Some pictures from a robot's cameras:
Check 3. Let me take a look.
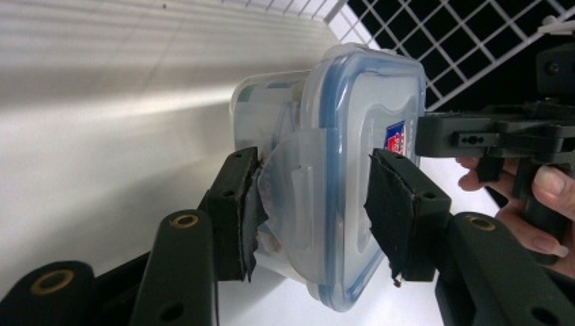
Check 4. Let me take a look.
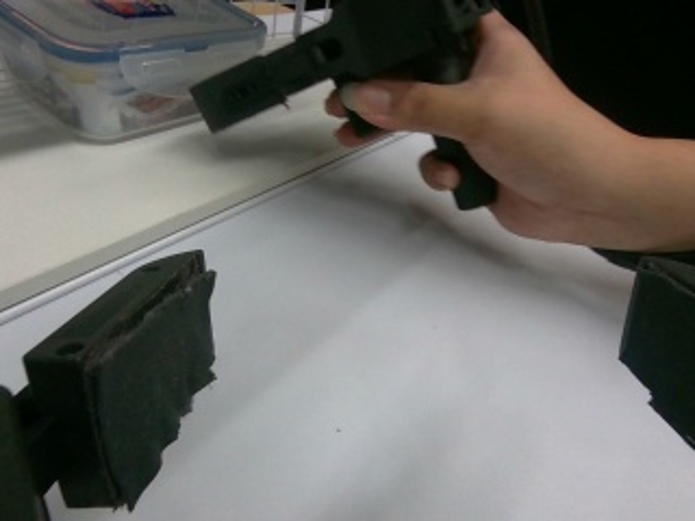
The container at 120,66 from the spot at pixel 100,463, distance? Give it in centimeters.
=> 20.7
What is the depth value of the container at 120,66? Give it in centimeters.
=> 21.9
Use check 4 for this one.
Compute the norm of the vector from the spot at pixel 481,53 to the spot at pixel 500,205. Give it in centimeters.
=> 7.2
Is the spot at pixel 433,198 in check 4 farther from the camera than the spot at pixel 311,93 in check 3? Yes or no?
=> yes
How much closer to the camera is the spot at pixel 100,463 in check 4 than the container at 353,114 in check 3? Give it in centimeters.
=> 3.1
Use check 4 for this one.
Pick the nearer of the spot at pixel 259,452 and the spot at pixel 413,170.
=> spot at pixel 259,452
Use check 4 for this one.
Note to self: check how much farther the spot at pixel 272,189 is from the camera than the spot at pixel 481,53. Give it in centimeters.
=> 5.7
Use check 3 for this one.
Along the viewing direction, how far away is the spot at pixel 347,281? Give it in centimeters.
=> 10.3
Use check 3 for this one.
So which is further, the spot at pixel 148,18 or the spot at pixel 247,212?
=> spot at pixel 148,18
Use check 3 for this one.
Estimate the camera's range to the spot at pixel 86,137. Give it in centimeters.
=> 11.5
